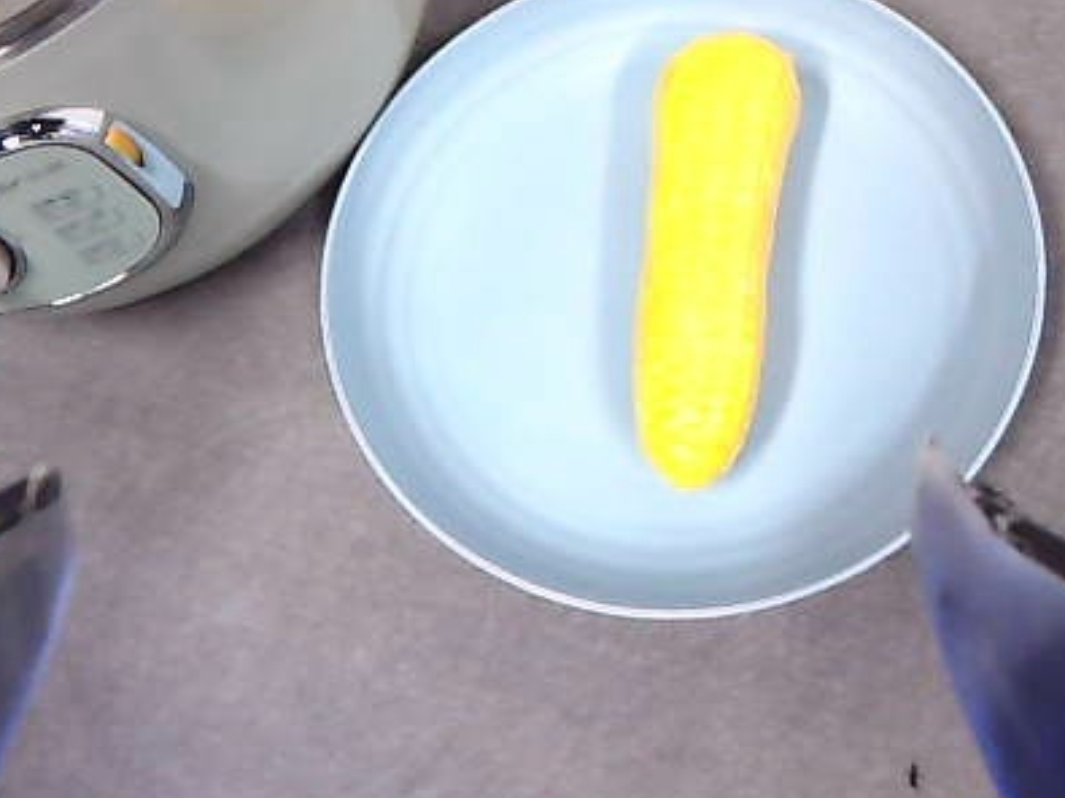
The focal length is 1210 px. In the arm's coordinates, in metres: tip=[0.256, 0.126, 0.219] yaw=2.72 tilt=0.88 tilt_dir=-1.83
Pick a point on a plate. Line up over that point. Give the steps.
Plate: pixel (481, 246)
Where the gripper would land: (645, 741)
Offset right in the image ≈ -0.043 m
Offset up in the image ≈ 0.143 m
Image right, in the arm's axes = (cos(yaw), sin(yaw)) = (cos(2.72), sin(2.72)) = (-0.912, 0.409)
Image up, in the arm's axes = (-sin(yaw), cos(yaw)) = (-0.409, -0.912)
Move = offset right × image right + offset up × image up = -0.043 × (-0.912, 0.409) + 0.143 × (-0.409, -0.912) = (-0.019, -0.148) m
Goal = tip + move = (0.256, 0.126) + (-0.019, -0.148) = (0.237, -0.022) m
Distance to move = √((-0.019)² + (-0.148)²) = 0.149 m
Lined up before the move (within 0.02 m)? 0.149 ≥ 0.02, so no
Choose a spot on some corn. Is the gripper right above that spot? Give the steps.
Corn: pixel (715, 254)
Where the gripper would land: (645, 741)
Offset right in the image ≈ 0.027 m
Offset up in the image ≈ 0.115 m
Image right, in the arm's axes = (cos(yaw), sin(yaw)) = (cos(2.72), sin(2.72)) = (-0.912, 0.409)
Image up, in the arm's axes = (-sin(yaw), cos(yaw)) = (-0.409, -0.912)
Move = offset right × image right + offset up × image up = 0.027 × (-0.912, 0.409) + 0.115 × (-0.409, -0.912) = (-0.072, -0.094) m
Goal = tip + move = (0.256, 0.126) + (-0.072, -0.094) = (0.184, 0.032) m
Distance to move = √((-0.072)² + (-0.094)²) = 0.118 m
Lined up (within 0.02 m)? 0.118 ≥ 0.02, so no
